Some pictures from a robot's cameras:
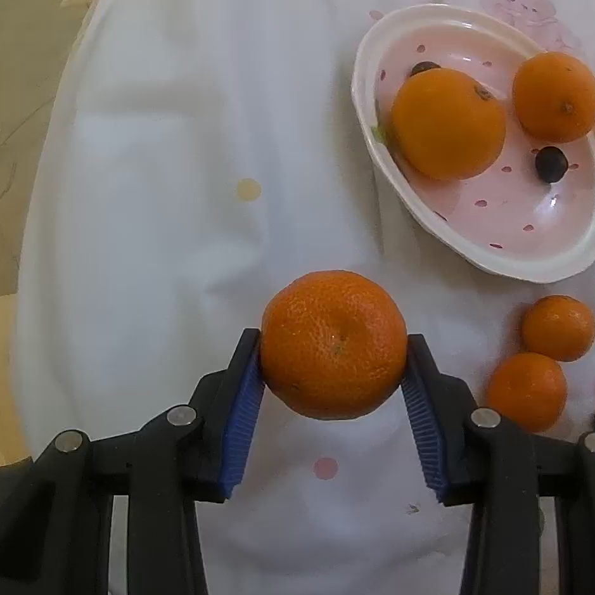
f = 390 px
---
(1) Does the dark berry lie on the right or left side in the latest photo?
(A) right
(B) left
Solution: A
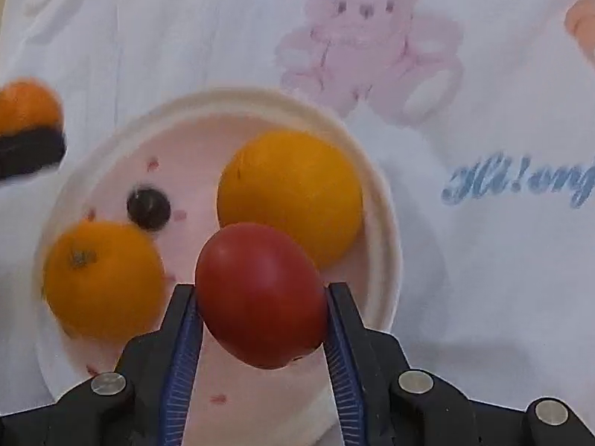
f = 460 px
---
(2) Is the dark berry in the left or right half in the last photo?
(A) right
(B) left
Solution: B
